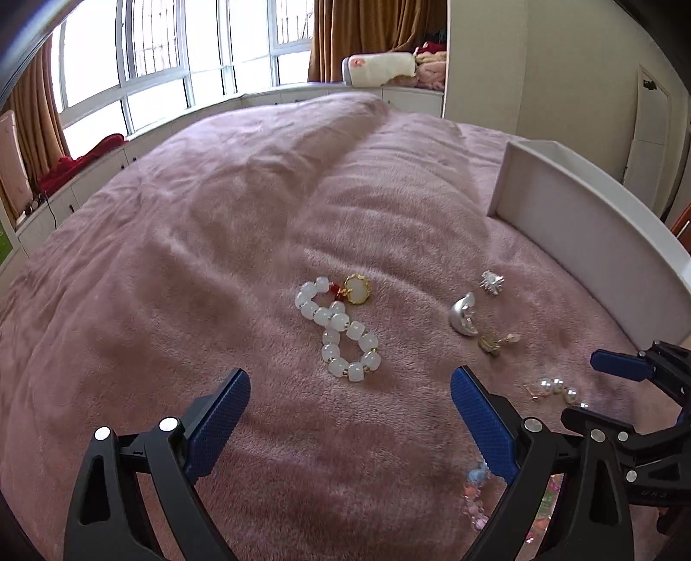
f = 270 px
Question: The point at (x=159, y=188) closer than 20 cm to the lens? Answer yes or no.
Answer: No

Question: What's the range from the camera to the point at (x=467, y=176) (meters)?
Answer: Approx. 0.330 m

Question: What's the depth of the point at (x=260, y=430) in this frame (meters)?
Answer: Approx. 0.112 m

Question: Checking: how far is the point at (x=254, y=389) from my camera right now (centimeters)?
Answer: Approx. 12.7 cm

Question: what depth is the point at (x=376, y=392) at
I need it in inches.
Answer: Approx. 5.2 in

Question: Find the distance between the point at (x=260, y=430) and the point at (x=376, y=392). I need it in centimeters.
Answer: Approx. 6.2 cm

